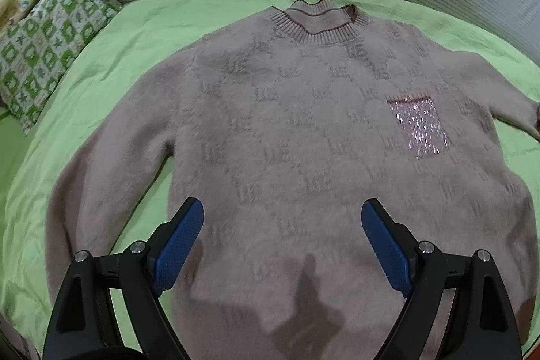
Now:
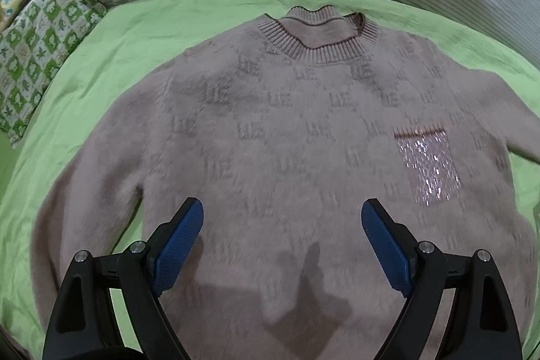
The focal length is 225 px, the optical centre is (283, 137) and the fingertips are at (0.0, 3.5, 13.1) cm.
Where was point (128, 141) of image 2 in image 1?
[156, 107]
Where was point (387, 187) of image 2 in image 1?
[384, 139]
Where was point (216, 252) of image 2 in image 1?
[240, 194]
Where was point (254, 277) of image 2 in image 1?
[275, 216]
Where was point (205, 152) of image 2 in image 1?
[228, 111]
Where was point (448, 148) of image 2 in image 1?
[436, 113]
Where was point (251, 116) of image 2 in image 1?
[266, 84]
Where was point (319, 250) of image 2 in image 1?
[330, 189]
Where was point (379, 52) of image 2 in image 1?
[370, 36]
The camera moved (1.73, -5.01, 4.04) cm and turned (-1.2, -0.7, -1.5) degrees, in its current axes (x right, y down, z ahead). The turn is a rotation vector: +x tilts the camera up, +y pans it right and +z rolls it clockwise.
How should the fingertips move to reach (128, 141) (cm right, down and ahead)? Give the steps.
Match in image 1: (156, 107)
Lens distortion: too large to triangulate
Estimated depth ≈ 19.9 cm
Right of the camera ≈ -16.6 cm
Down from the camera ≈ 0.5 cm
From the fingertips = (right, down, depth) - fingertips = (-16.6, 0.5, 19.9) - (0.0, 3.5, 13.1) = (-16.6, -3.0, 6.8) cm
Would the fingertips close on that exact spot? no
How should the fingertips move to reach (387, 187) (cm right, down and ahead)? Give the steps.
Match in image 1: (384, 139)
Lens distortion: too large to triangulate
Estimated depth ≈ 20.9 cm
Right of the camera ≈ 10.7 cm
Down from the camera ≈ 5.2 cm
From the fingertips = (right, down, depth) - fingertips = (10.7, 5.2, 20.9) - (0.0, 3.5, 13.1) = (10.7, 1.7, 7.8) cm
Would the fingertips close on that exact spot? no
